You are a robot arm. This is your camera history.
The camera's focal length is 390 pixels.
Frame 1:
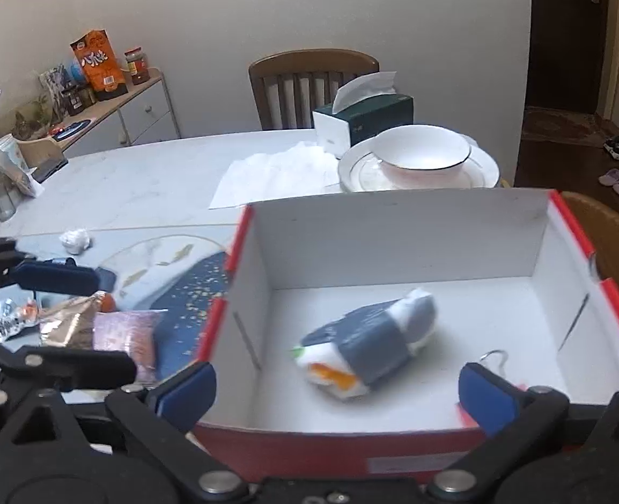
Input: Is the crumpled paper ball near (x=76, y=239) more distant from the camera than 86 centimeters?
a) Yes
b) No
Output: b)
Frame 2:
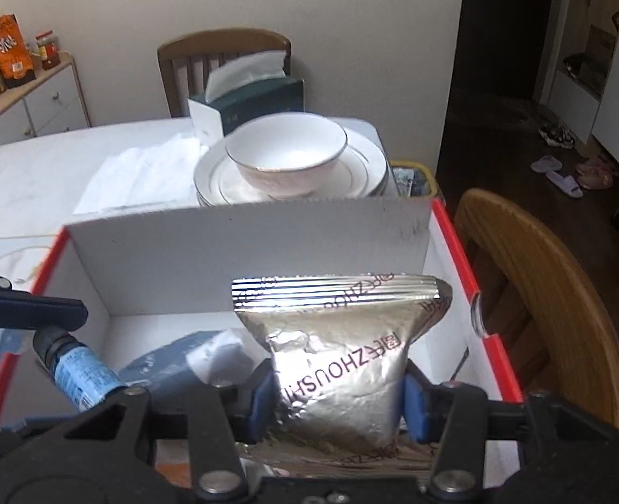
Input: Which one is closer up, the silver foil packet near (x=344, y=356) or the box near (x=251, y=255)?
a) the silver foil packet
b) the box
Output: a)
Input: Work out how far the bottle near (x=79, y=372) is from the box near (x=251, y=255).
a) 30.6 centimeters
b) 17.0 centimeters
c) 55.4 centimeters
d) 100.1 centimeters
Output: b)
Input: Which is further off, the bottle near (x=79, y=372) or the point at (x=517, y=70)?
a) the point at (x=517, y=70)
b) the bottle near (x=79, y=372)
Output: a)
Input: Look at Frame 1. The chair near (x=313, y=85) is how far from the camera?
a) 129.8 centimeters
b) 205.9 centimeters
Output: a)
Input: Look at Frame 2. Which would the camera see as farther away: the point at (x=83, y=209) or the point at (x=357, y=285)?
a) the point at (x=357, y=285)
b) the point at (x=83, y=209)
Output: b)
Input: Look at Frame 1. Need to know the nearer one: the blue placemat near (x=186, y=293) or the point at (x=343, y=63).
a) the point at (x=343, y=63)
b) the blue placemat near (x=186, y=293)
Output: b)
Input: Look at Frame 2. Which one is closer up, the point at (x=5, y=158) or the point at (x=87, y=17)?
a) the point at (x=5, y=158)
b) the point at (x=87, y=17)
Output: a)
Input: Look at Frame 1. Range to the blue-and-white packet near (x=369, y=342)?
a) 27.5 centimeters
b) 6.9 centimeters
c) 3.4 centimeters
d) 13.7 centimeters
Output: a)
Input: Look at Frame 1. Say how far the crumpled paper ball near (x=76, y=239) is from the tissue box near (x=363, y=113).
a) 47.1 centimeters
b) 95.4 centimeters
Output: a)
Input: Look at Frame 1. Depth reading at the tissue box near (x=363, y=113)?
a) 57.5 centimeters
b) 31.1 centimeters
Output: a)
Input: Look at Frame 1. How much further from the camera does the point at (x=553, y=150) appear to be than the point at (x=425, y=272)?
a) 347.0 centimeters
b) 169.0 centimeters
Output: b)
